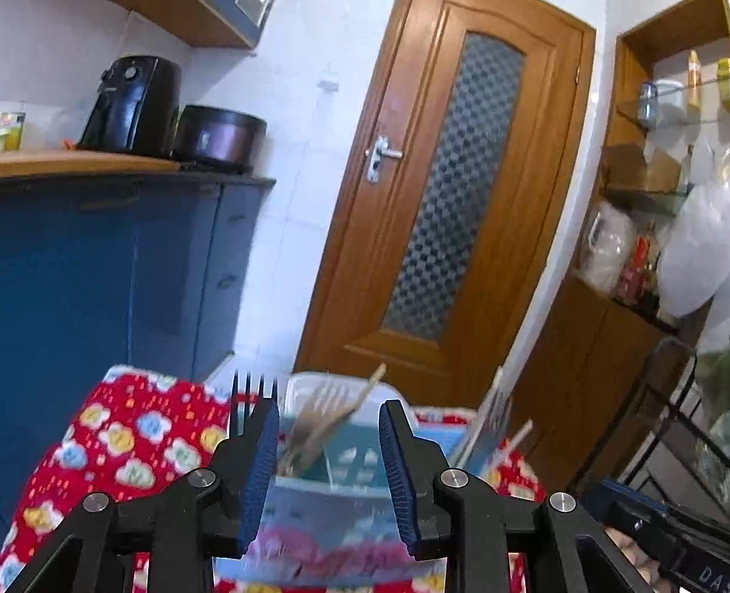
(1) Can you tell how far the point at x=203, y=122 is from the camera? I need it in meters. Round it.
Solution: about 0.98 meters
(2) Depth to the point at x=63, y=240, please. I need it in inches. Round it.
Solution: about 16 inches
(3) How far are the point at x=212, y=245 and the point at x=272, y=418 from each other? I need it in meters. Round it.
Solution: about 1.02 meters
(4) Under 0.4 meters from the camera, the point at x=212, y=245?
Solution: no
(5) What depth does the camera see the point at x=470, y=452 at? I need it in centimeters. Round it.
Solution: about 26 centimeters
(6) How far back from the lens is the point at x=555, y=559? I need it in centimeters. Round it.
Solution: about 5 centimeters
